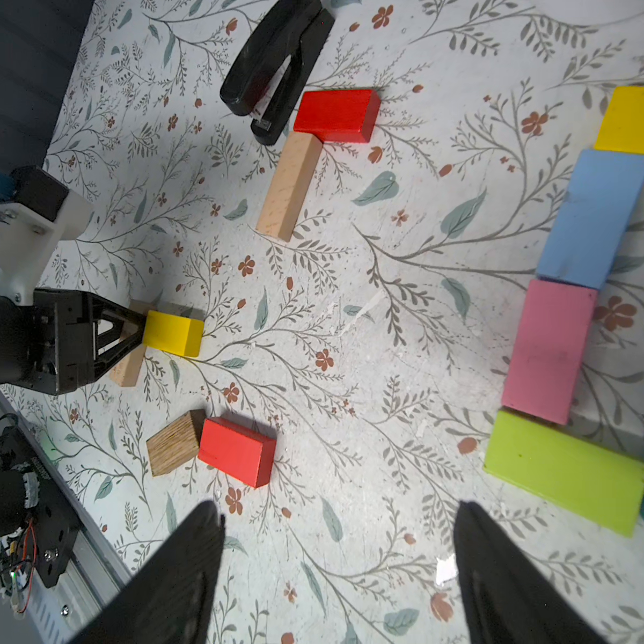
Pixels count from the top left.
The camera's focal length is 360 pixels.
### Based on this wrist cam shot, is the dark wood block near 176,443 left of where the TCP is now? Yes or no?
Yes.

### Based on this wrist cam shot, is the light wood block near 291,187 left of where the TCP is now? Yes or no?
Yes.

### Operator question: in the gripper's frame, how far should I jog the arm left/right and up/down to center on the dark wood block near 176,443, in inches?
5.2in to the left and 4.9in down.

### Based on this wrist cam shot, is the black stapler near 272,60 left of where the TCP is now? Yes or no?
Yes.

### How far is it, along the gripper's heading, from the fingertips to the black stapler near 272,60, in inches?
9.9in.

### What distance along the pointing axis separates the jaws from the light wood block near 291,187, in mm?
215mm.

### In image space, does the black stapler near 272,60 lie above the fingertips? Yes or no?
Yes.

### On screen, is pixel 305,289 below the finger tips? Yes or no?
No.

